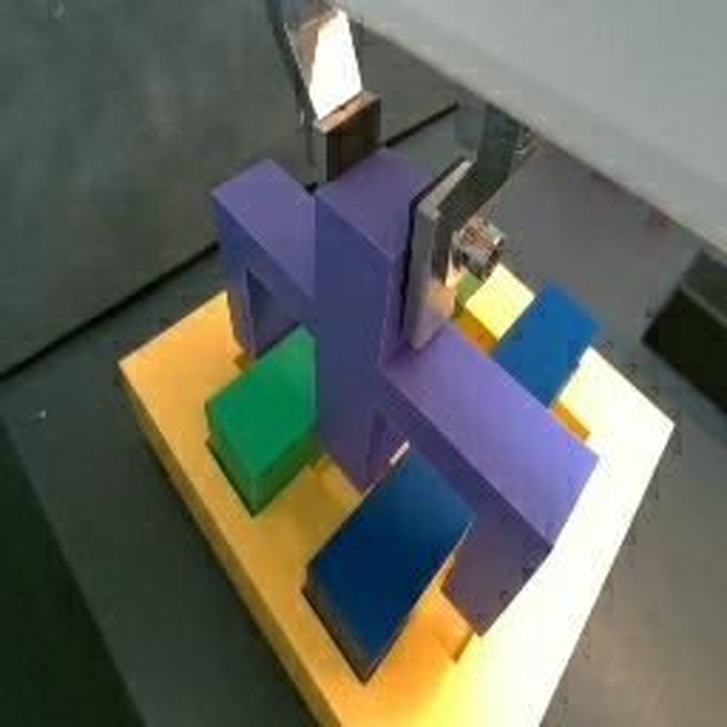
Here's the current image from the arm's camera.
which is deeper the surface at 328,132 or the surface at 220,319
surface at 220,319
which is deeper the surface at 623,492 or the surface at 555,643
surface at 623,492
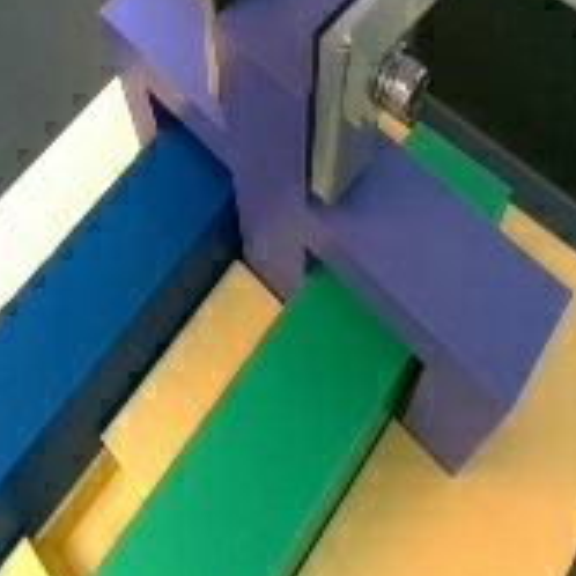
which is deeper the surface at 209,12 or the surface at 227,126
surface at 227,126
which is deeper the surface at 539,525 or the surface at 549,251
surface at 549,251
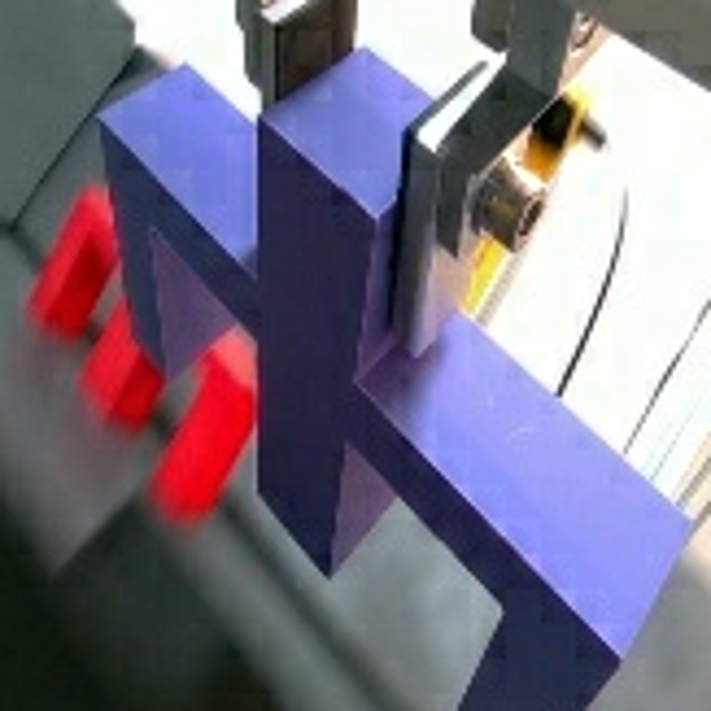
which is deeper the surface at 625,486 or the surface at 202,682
surface at 202,682
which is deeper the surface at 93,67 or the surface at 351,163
surface at 93,67
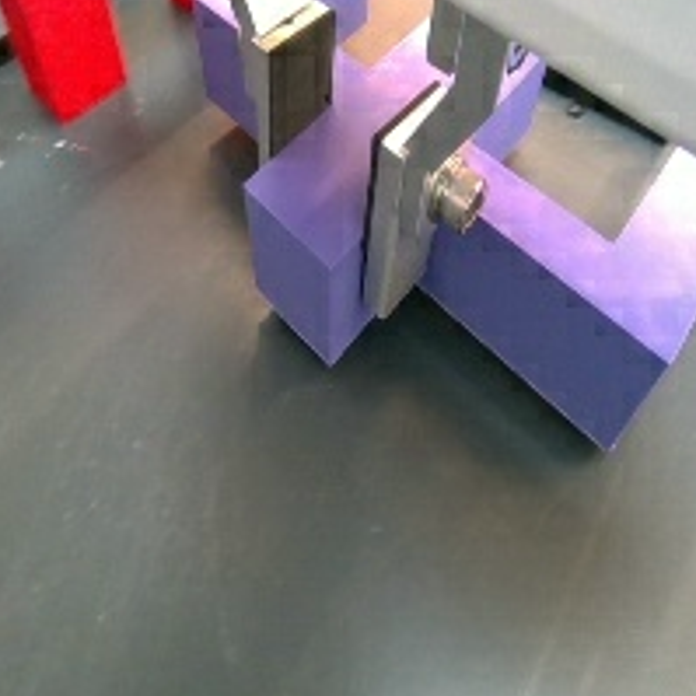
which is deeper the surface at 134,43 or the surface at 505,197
surface at 134,43
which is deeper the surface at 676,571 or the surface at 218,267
surface at 218,267
